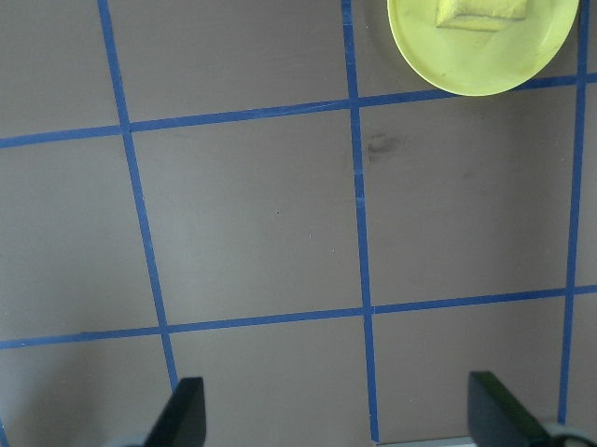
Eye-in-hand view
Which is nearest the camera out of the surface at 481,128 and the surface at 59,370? the surface at 481,128
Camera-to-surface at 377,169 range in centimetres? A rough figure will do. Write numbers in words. forty-seven centimetres
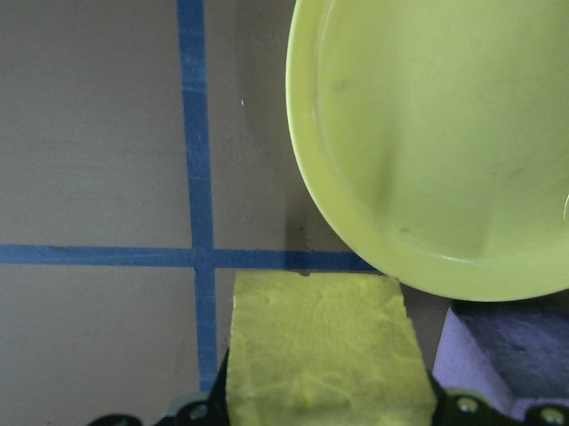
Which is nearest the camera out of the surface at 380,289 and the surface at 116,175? the surface at 380,289
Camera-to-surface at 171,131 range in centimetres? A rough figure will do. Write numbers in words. seventeen centimetres
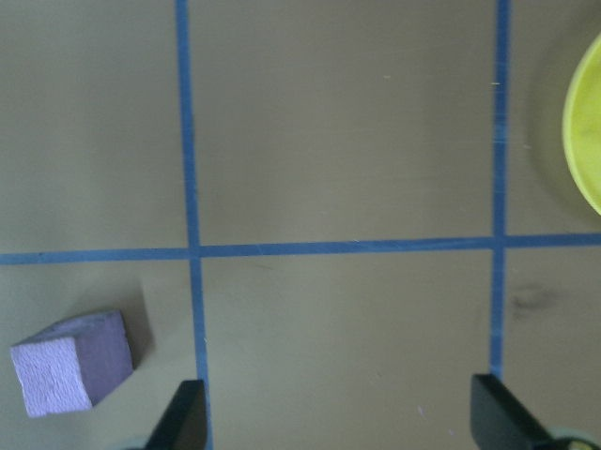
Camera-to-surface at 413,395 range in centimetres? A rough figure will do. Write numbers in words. thirty-four centimetres
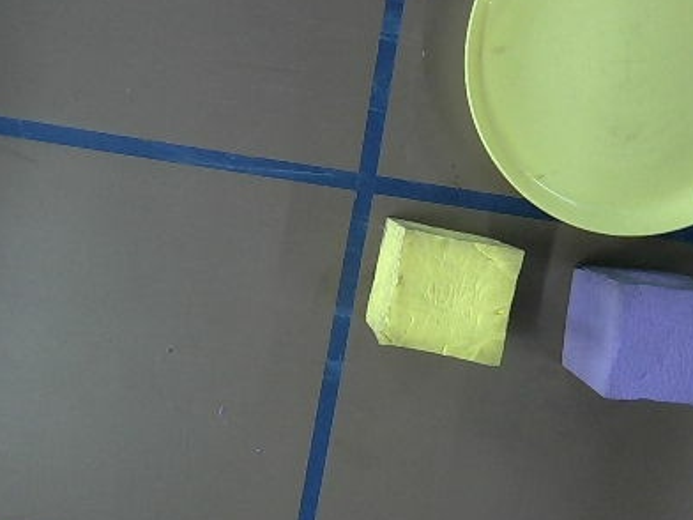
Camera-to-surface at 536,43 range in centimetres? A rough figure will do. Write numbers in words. forty-four centimetres
